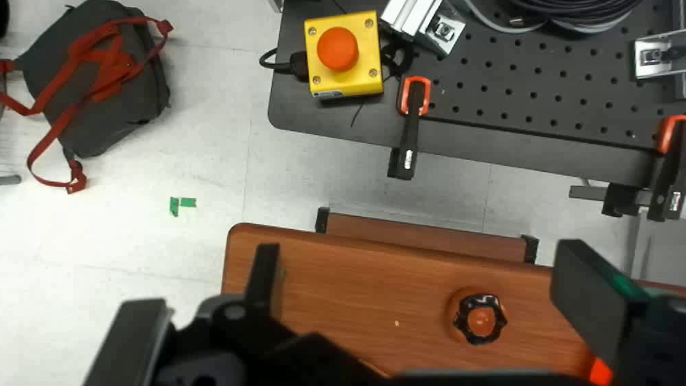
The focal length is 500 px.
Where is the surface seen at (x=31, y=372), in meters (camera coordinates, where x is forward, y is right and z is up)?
(1.422, -0.908, -0.524)

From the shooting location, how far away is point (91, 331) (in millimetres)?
1404

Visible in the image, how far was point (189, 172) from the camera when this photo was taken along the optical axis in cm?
135.9

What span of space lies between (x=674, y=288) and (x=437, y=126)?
31.4 centimetres

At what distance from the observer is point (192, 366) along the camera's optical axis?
0.348 ft

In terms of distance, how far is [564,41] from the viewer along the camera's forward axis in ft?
1.670

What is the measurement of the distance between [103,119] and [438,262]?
105.6cm

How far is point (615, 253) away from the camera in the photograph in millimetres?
1287

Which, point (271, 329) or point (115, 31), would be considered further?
point (115, 31)

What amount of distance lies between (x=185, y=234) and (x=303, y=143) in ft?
1.353

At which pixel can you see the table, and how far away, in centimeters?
(342, 295), 53.0 centimeters

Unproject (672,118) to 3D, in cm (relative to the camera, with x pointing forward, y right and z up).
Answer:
(50.4, 32.4, 7.3)

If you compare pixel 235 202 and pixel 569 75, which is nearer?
pixel 569 75

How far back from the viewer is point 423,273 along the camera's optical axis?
524mm

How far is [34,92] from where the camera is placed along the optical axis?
4.148 ft

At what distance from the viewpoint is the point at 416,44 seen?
1.710 ft

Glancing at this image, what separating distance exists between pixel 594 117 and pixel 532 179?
804 mm
